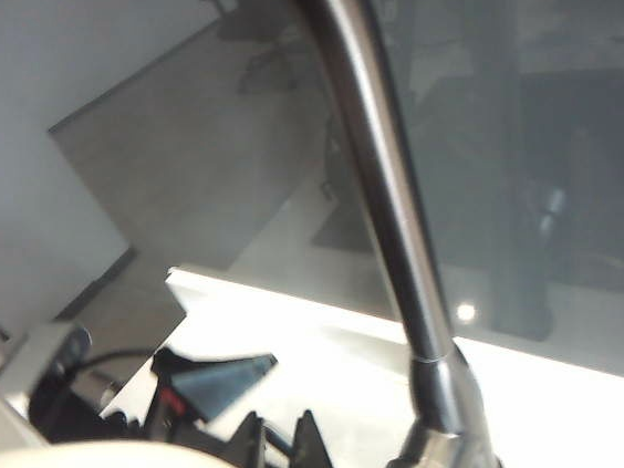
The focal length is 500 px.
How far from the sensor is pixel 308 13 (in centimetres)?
14.1

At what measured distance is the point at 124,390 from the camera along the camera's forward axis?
495 millimetres

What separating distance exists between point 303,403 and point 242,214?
16.8 centimetres

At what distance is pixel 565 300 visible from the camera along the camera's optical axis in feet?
0.92

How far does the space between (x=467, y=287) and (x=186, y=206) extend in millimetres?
235

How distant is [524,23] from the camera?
195mm

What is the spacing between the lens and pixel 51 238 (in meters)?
0.61

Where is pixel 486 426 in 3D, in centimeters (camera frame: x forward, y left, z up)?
(27.6, -9.7, -10.7)

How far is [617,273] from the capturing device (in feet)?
0.82

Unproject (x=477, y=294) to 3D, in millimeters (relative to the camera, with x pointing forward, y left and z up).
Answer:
(315, -105, -38)

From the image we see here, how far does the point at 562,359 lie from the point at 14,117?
0.48m

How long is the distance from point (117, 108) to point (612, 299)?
1.131 feet

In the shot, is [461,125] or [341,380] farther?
[341,380]

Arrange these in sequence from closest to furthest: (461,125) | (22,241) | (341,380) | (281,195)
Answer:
(461,125), (281,195), (341,380), (22,241)

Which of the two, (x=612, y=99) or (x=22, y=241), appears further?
(x=22, y=241)

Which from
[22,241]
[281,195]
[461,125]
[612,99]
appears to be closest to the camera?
[612,99]

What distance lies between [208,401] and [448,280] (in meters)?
0.17

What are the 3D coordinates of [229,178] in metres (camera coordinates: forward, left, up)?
(0.364, 0.059, 0.040)

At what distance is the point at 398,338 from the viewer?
0.37 m

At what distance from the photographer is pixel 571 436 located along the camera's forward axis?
0.33 metres

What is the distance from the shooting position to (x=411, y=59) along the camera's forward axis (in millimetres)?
229

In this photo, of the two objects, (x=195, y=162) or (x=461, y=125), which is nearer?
(x=461, y=125)

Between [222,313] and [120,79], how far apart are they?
0.25 meters
